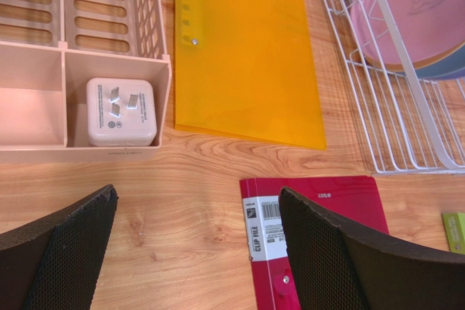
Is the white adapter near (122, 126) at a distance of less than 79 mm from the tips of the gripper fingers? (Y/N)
N
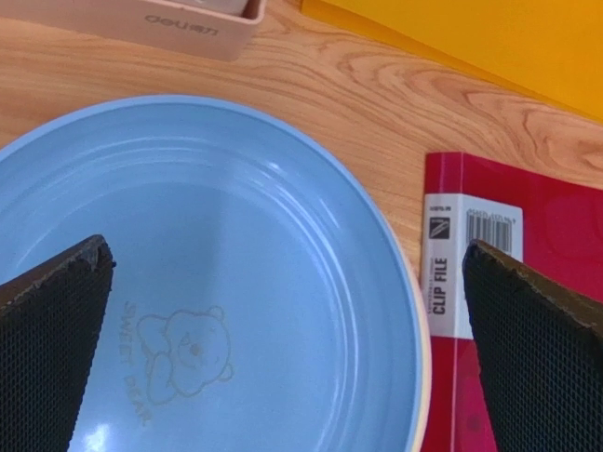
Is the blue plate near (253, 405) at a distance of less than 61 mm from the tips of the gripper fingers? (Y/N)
N
